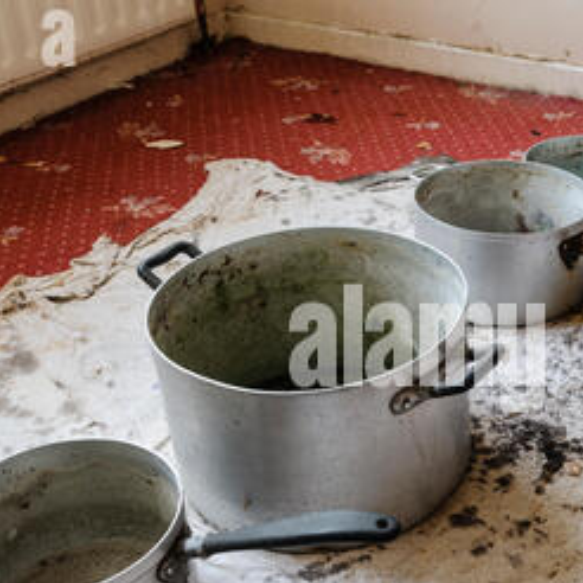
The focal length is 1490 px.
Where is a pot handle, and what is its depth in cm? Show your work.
Position in the image: (278, 539)
Edges: (162, 560), (396, 520)
Apparent span = sqrt((396 - 162)**2 + (560 - 520)**2) = 237 px
Actual span ~ 19.8 cm
Depth = focal length * actual span / apparent span = 1490 * 19.8 / 237 = 124.5 cm
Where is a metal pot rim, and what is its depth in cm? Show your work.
Position in the image: (332, 389)
Edges: (148, 337), (468, 304)
Apparent span = sqrt((468 - 148)**2 + (337 - 304)**2) = 322 px
Actual span ~ 29.1 cm
Depth = focal length * actual span / apparent span = 1490 * 29.1 / 322 = 134.7 cm
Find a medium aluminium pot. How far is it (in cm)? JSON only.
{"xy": [91, 569], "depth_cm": 140.9}
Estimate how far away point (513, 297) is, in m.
1.754
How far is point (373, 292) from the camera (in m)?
1.623
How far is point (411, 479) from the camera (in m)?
1.428
